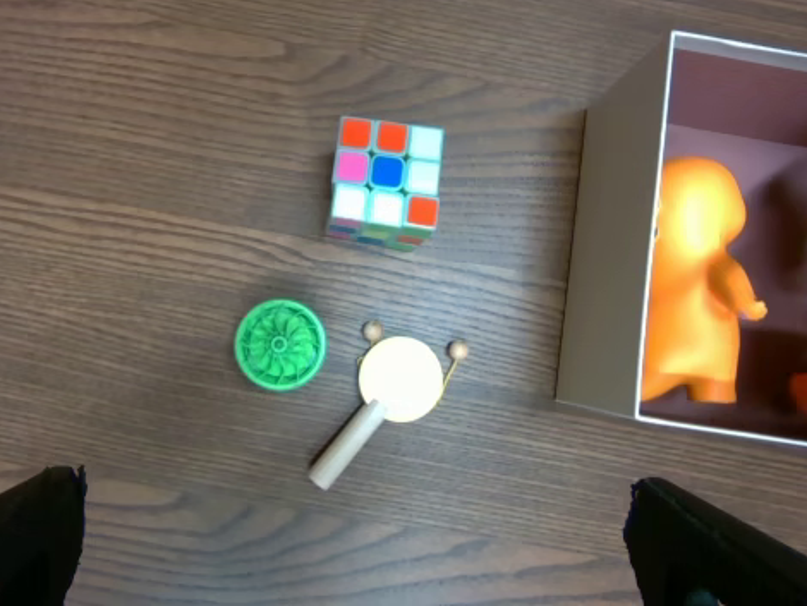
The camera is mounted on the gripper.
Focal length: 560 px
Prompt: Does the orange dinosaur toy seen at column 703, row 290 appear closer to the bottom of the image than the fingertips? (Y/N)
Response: N.

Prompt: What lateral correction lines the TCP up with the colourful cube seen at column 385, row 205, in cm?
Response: Approximately 1.4 cm to the right.

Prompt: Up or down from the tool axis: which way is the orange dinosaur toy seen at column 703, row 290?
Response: In the gripper's frame, pointing straight at the orange dinosaur toy seen at column 703, row 290 requires the gripper to move down.

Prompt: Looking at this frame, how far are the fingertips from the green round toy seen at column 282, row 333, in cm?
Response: The fingertips are 22.5 cm from the green round toy seen at column 282, row 333.

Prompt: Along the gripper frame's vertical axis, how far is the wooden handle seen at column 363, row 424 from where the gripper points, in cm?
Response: For the arm to point straight at the wooden handle seen at column 363, row 424, its up/down shift in gripper coordinates is 13.5 cm down.

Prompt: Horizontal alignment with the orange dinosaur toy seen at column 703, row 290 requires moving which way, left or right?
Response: Easy: right.

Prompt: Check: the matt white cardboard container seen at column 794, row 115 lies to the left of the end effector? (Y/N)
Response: N.

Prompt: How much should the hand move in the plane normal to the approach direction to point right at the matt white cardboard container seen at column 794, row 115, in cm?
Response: The in-plane displacement from the gripper axis to the matt white cardboard container seen at column 794, row 115 amounts to 25.8 cm to the right and 2.6 cm up.

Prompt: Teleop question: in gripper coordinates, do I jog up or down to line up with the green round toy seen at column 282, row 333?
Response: To aim directly at the green round toy seen at column 282, row 333, the end effector must shift, in its own frame, down.

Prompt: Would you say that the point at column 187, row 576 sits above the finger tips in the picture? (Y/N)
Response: N.

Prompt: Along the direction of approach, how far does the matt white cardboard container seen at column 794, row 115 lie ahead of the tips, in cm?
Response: 27.2 cm from the fingertips.

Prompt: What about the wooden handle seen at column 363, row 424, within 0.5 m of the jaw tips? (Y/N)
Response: Y.

